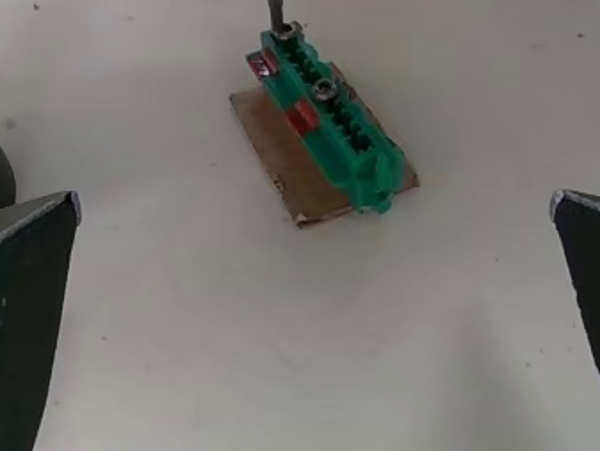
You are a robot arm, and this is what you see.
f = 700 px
> For this image, determine the depth of the spot at [291, 125]. Report lengths in cm.
About 14.8 cm.
> For this image, determine the depth of the green block located at [328, 116]. Report lengths in cm.
About 14.2 cm.
> For this image, determine the depth of the spot at [27, 273]. Report lengths in cm.
About 8.2 cm.
> For this image, determine the depth of the spot at [328, 441]. Report lengths in cm.
About 11.9 cm.
> For this image, determine the depth of the spot at [97, 191]. Report lengths in cm.
About 15.1 cm.
> For this image, determine the depth of the spot at [276, 328]. Report lengths in cm.
About 13.1 cm.
